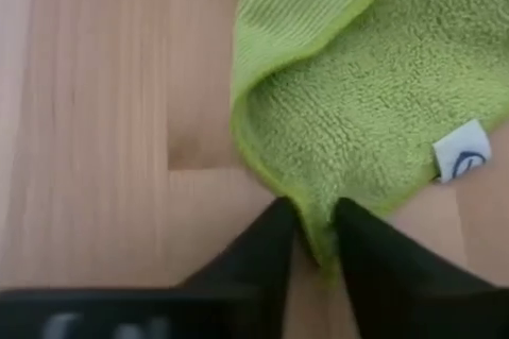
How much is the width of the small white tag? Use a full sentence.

The true width of the small white tag is 12 mm.

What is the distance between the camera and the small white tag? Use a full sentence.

The photo places the small white tag at a depth of 104 mm.

